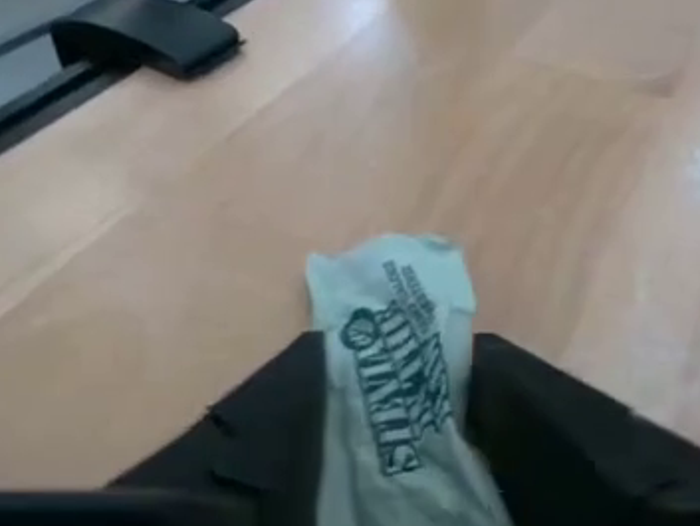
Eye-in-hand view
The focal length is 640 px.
the surface at column 389, row 487 distance from viewpoint:
10 centimetres
measured depth of the surface at column 304, row 513:
8 centimetres
the surface at column 599, row 483 z distance from camera:
7 centimetres
depth at the surface at column 344, row 443:
10 centimetres
